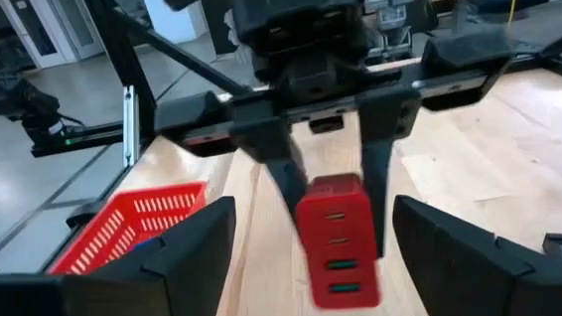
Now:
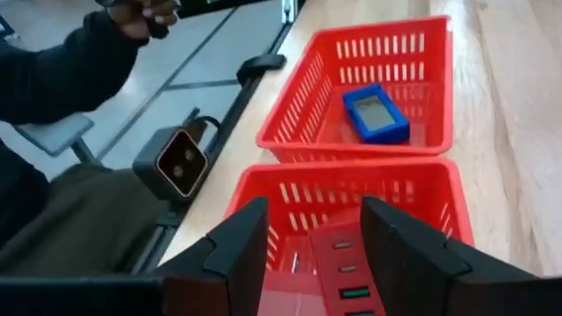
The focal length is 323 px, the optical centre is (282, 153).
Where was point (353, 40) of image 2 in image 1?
[146, 199]
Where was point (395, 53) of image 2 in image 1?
[177, 207]
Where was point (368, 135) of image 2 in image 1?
hidden
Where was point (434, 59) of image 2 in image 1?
hidden
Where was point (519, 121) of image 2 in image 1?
[253, 258]
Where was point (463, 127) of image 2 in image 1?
hidden
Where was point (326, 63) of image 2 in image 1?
[126, 216]
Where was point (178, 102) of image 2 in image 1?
[56, 222]
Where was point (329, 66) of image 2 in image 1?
[129, 218]
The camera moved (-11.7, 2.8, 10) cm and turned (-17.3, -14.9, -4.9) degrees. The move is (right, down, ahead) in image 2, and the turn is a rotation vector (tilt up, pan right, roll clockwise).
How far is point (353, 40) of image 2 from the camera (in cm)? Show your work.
Same point in image 1: (146, 199)
Lens distortion: small
Without the rotation = (146, 199) rotated by (17.3, 14.9, 4.9) degrees = (238, 93)
Shift in x = 238 − 353 = -115 px
Pixels from centre = 238 − 282 = -44 px
Depth = (focal length × move right − pixels from centre × move ahead) ÷ shift = (323 × (-11.7) − (-44) × 10) ÷ (-115) = (-3779.1 − (-440)) ÷ (-115) = -3339.1 ÷ (-115) = 29.0 cm
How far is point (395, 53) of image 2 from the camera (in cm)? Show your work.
Same point in image 1: (177, 207)
Lens distortion: small
Without the rotation = (177, 207) rotated by (17.3, 14.9, 4.9) degrees = (265, 103)
Shift in x = 265 − 395 = -130 px
Pixels from centre = 265 − 282 = -17 px
Depth = (focal length × move right − pixels from centre × move ahead) ÷ shift = (323 × (-11.7) − (-17) × 10) ÷ (-130) = (-3779.1 − (-170)) ÷ (-130) = -3609.1 ÷ (-130) = 27.8 cm
